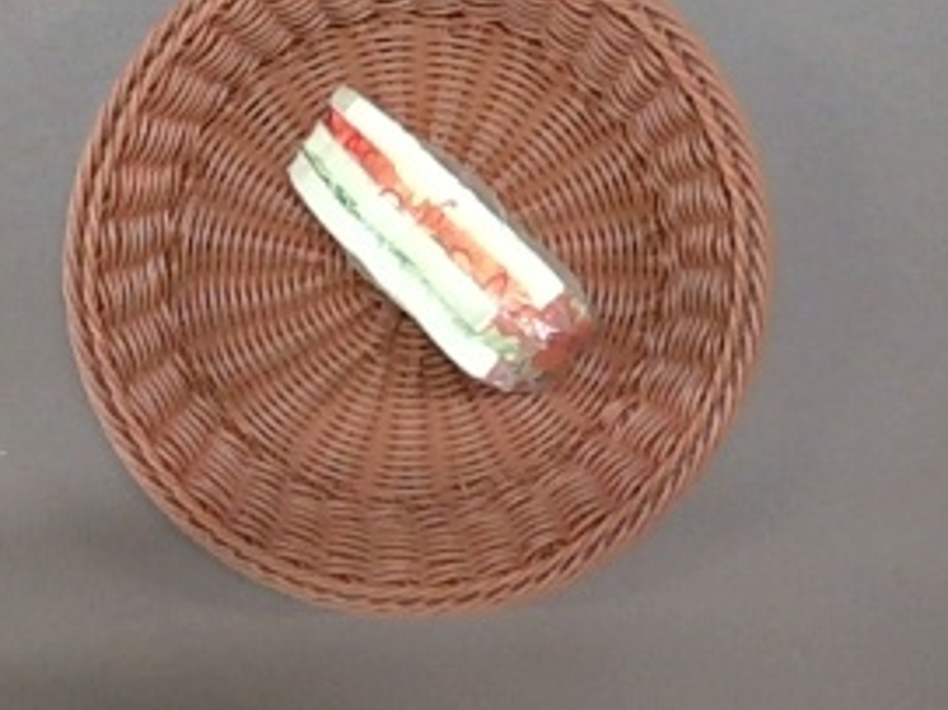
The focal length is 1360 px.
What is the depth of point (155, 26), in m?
0.544
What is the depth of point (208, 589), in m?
0.651
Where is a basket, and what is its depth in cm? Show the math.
Pixel: (211, 368)
Opposite edges: (166, 512), (665, 12)
Size in pixels = √((665 − 166)² + (512 − 12)²) = 706 px
True size ≈ 29.1 cm
Distance = focal length × true size ÷ size in pixels = 1360 × 29.1 ÷ 706 = 56.1 cm
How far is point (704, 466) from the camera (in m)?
0.634
